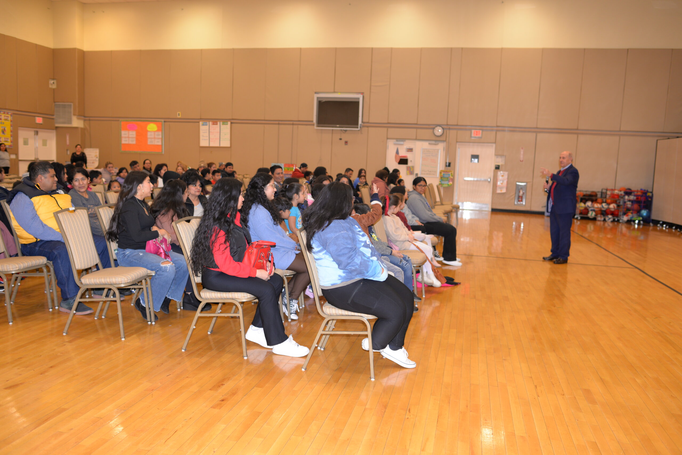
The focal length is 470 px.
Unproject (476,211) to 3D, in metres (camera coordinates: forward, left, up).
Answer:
(13.77, -4.00, 0.47)

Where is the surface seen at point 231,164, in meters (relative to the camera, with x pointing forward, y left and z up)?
(10.82, 2.55, 1.47)

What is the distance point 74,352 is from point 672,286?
626 centimetres

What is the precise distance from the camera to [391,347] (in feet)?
10.0

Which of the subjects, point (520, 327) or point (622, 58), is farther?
point (622, 58)

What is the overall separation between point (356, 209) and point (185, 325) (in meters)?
1.78

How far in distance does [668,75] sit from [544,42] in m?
3.37

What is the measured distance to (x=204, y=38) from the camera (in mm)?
14258

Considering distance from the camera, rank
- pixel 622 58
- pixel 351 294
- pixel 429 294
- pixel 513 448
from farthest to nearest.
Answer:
pixel 622 58
pixel 429 294
pixel 351 294
pixel 513 448

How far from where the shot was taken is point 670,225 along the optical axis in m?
12.0

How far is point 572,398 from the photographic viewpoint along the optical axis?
271 cm

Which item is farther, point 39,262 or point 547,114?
point 547,114

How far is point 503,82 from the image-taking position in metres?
13.1

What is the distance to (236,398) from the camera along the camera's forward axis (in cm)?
255

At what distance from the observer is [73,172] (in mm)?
4648

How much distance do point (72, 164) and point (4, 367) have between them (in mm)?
6066

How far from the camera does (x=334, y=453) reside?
6.91 feet

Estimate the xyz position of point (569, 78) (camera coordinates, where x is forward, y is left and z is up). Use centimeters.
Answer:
(1290, -632, 412)

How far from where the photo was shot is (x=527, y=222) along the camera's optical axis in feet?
38.6

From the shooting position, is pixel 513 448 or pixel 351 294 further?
pixel 351 294

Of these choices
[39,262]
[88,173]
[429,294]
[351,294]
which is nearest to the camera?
[351,294]

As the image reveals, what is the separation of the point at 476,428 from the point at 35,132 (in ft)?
51.9

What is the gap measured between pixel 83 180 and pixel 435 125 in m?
10.7
